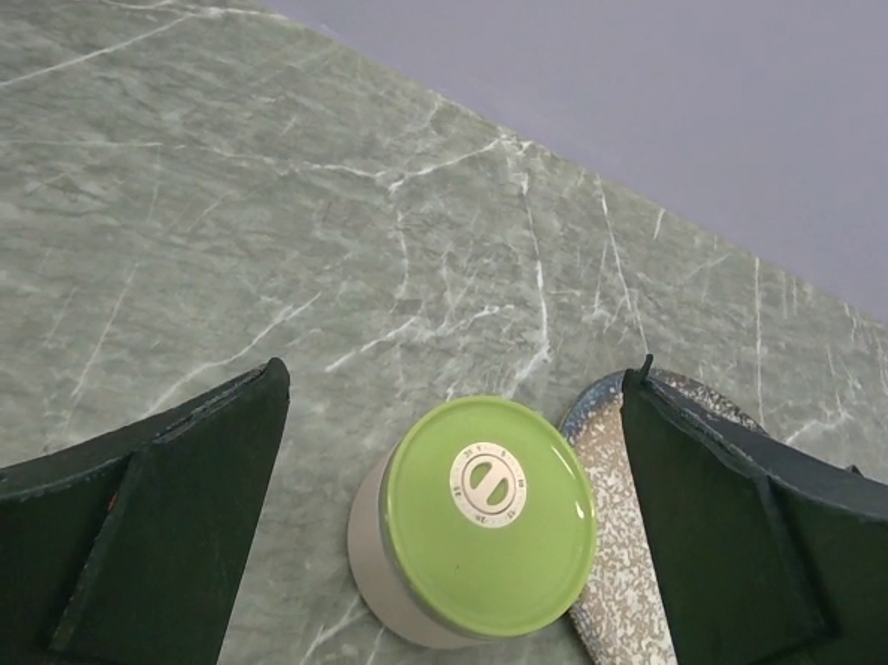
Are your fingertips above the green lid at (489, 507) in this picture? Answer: Yes
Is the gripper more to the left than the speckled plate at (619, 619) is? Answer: Yes
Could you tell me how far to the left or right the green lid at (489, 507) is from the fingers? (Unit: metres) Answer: Right 0.012 m
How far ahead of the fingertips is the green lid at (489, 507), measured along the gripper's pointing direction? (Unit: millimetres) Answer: Roughly 28 mm
